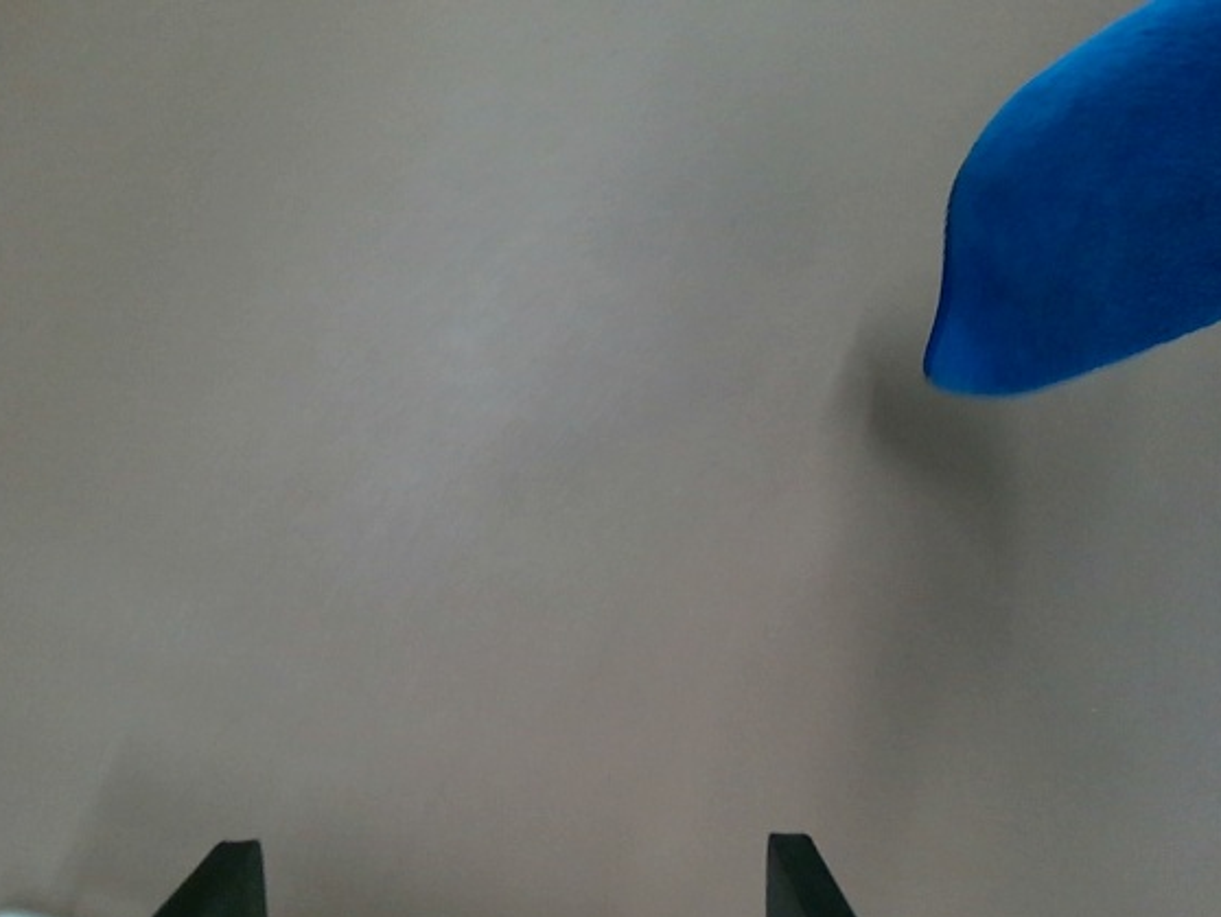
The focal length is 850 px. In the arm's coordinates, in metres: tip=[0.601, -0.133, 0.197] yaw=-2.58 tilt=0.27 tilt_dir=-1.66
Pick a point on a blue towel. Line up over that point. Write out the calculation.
Blue towel: pixel (1108, 198)
Going straight down, the gripper lands at: (474, 739)
Offset right in the image ~ 0.194 m
Offset up in the image ~ 0.177 m
Image right, in the arm's axes = (cos(yaw), sin(yaw)) = (cos(-2.58), sin(-2.58)) = (-0.846, -0.533)
Image up, in the arm's axes = (-sin(yaw), cos(yaw)) = (0.533, -0.846)
Move = offset right * image right + offset up * image up = 0.194 * (-0.846, -0.533) + 0.177 * (0.533, -0.846) = (-0.070, -0.253) m
New position = tip + move = (0.601, -0.133) + (-0.070, -0.253) = (0.531, -0.386) m
Distance to move = sqrt((-0.070)**2 + (-0.253)**2) = 0.263 m
Already lined up (within 0.02 m)? 0.263 >= 0.02, so no
